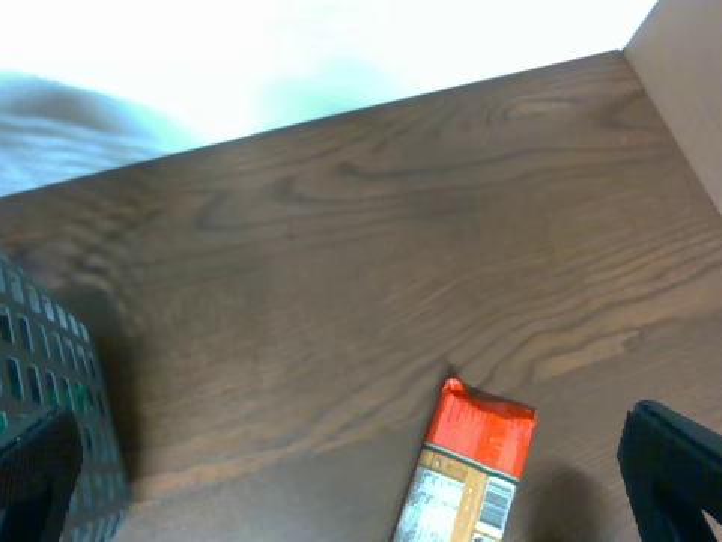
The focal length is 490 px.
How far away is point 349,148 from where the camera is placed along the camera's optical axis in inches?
21.91

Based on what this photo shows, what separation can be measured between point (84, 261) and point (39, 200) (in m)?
0.094

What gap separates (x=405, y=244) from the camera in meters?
0.518

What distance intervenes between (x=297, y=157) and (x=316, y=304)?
175 millimetres

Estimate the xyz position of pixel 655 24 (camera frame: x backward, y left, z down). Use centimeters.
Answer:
(-55.5, -33.6, -28.1)

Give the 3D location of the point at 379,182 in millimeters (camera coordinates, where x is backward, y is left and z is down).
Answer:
(-542, -21, -98)

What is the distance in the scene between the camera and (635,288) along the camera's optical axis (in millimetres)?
508

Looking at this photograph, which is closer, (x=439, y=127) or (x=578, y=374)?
(x=578, y=374)

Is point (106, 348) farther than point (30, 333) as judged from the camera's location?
Yes

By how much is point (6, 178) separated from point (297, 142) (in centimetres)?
31.1

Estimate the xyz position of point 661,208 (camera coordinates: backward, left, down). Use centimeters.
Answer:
(-53.9, -33.2, -6.9)

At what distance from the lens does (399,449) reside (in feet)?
1.477

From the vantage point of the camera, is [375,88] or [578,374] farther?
[375,88]

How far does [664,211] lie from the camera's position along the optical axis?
538 mm

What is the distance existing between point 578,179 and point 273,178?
1.122 ft

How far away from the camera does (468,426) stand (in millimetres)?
431

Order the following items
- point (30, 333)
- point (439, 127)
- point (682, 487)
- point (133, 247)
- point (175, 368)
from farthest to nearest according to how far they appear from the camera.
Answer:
point (439, 127), point (133, 247), point (175, 368), point (30, 333), point (682, 487)

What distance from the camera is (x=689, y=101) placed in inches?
21.18

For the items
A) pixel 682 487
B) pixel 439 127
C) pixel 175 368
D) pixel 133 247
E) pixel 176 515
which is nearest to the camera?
pixel 682 487

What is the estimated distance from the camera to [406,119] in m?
0.572

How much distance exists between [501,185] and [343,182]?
0.577 ft

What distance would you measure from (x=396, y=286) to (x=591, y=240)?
21.8cm

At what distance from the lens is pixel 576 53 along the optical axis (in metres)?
0.598
